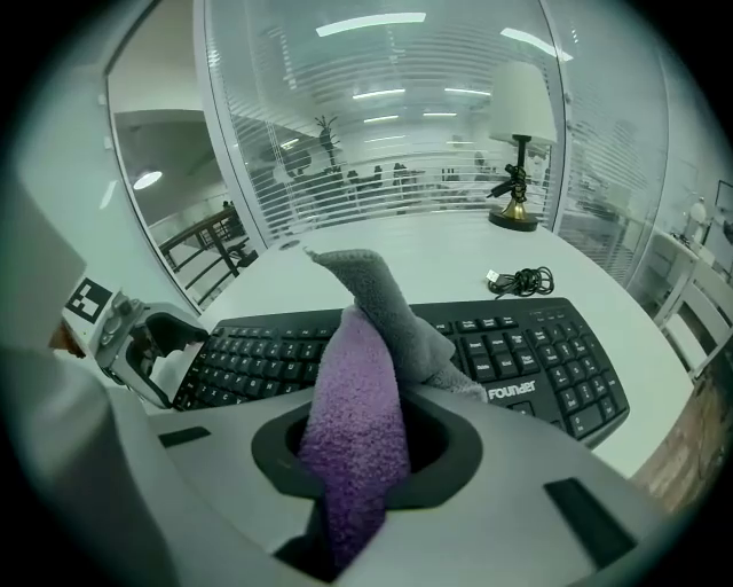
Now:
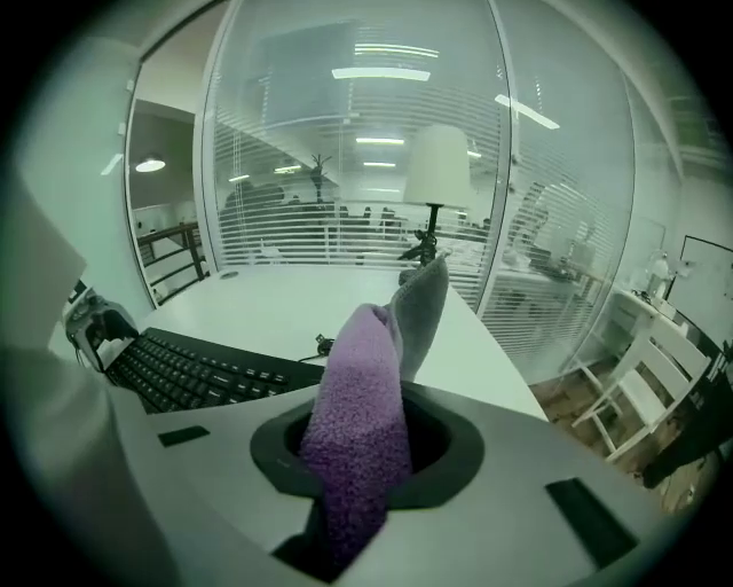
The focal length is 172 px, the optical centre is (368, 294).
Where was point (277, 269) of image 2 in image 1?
[345, 229]
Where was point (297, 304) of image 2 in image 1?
[410, 252]
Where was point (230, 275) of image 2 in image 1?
[291, 245]
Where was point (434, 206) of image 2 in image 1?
[522, 139]
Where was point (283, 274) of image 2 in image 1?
[357, 231]
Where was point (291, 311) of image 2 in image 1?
[411, 259]
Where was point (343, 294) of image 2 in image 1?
[448, 237]
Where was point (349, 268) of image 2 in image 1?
[426, 215]
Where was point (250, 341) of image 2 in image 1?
hidden
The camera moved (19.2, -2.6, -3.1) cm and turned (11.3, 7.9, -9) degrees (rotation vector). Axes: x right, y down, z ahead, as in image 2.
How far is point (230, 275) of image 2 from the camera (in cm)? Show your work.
In image 1: (291, 245)
Lens distortion: too large to triangulate
Depth ≈ 49.2 cm
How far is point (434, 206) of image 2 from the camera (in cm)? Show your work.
In image 1: (522, 139)
Lens distortion: too large to triangulate
Depth ≈ 36.7 cm
